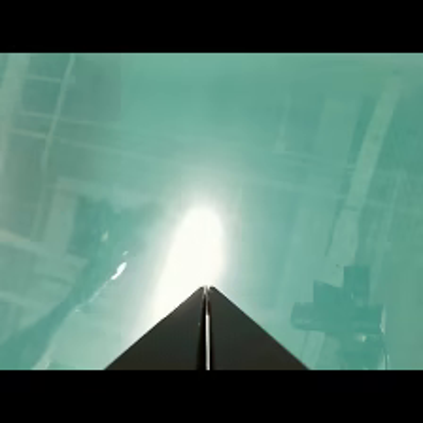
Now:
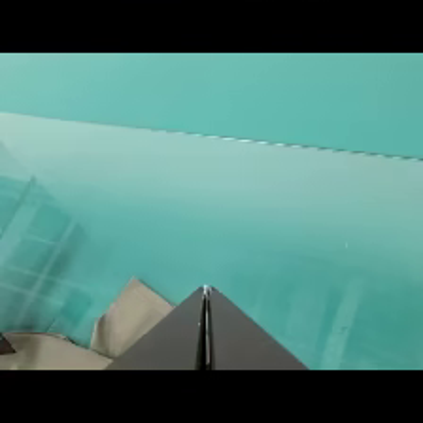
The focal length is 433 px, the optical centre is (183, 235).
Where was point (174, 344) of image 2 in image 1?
on the gripper
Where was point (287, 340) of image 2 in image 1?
[288, 168]
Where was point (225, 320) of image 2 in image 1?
on the gripper
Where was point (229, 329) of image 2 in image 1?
on the gripper
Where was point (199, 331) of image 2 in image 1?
on the gripper
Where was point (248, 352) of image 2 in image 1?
on the gripper
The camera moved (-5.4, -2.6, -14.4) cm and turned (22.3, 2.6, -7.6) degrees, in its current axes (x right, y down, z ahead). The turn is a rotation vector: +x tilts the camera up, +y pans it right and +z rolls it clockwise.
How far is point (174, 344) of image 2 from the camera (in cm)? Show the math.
Match in image 1: it moves with the camera, so can't triangulate
Depth ~ 11.7 cm
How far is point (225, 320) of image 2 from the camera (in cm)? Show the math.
Match in image 1: it moves with the camera, so can't triangulate
Depth ~ 13.8 cm
